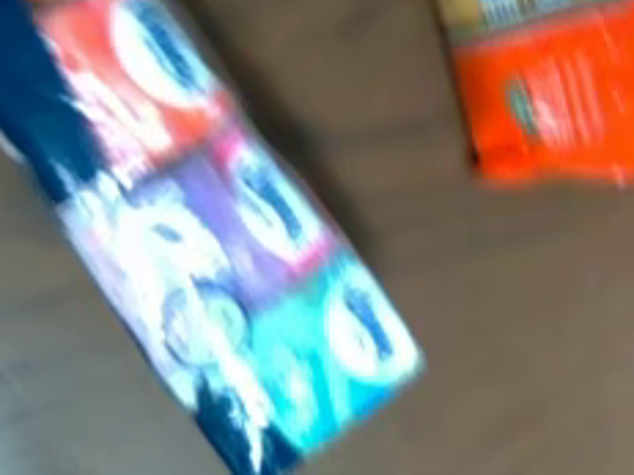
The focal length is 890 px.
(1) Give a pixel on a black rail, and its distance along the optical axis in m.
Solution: Not visible.
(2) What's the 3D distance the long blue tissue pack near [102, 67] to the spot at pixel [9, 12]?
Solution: 0.028 m.
